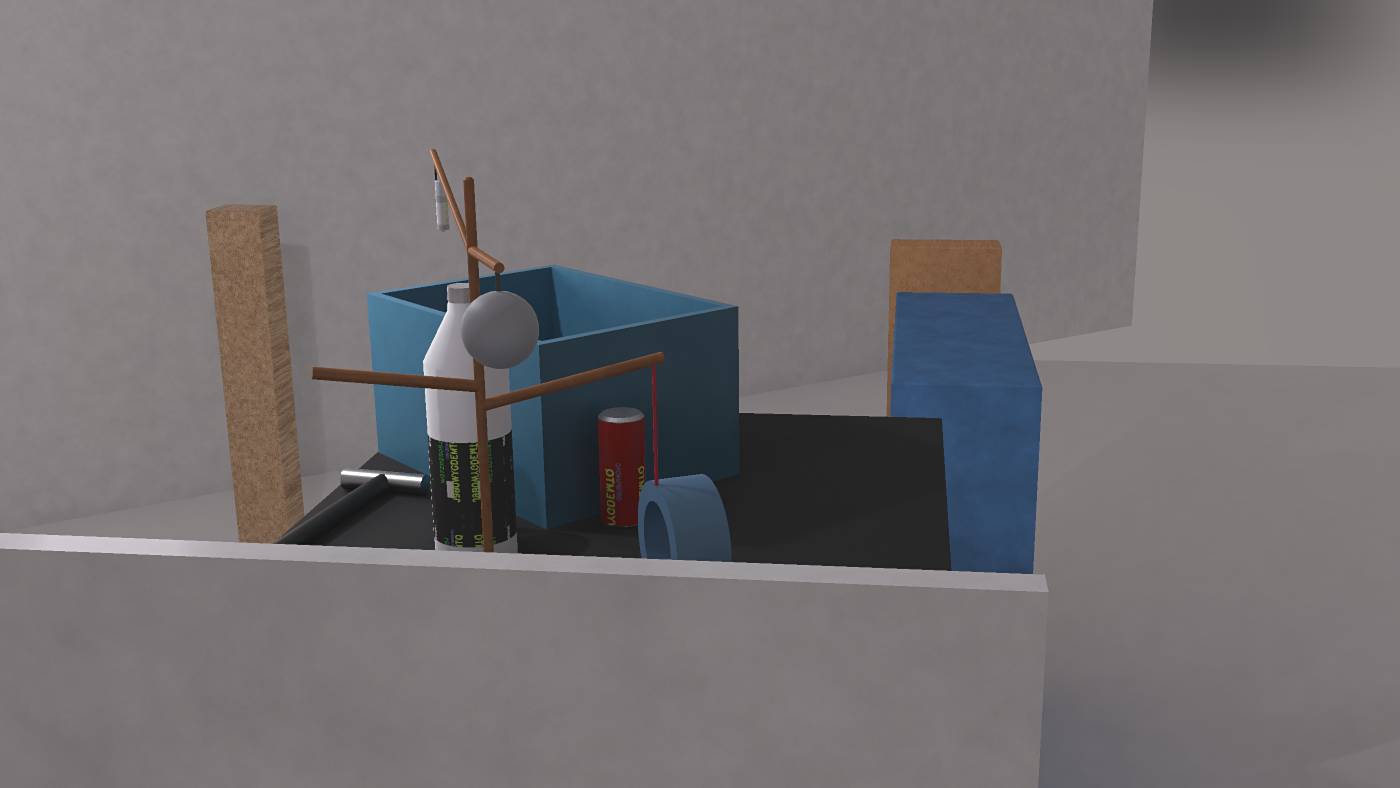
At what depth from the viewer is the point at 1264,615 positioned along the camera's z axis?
12.098 ft

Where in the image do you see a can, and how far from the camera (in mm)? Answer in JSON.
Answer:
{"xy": [621, 465], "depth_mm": 1691}

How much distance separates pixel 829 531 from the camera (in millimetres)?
1700

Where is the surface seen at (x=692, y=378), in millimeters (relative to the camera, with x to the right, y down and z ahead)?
(-9, -19, 1820)

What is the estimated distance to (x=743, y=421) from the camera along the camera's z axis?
213.3cm

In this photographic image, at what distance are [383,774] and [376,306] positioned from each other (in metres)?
1.288

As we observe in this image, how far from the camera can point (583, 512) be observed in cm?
174.9

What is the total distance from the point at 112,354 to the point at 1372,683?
11.597 ft

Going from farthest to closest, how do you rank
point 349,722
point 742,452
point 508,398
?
point 742,452
point 508,398
point 349,722

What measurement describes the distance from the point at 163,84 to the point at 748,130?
2077 mm

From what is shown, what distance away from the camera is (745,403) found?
18.430ft

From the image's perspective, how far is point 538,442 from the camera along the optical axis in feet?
5.569

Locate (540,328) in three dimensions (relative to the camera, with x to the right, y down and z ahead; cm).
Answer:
(-22.9, -9.4, 213.1)

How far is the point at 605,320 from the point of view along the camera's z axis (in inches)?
80.54

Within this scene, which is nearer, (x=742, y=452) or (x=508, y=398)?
(x=508, y=398)

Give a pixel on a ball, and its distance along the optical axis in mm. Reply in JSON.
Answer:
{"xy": [499, 329], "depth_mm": 1051}

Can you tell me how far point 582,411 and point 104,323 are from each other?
3.150 m

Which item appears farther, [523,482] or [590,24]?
[590,24]

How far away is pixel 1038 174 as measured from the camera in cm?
628.0
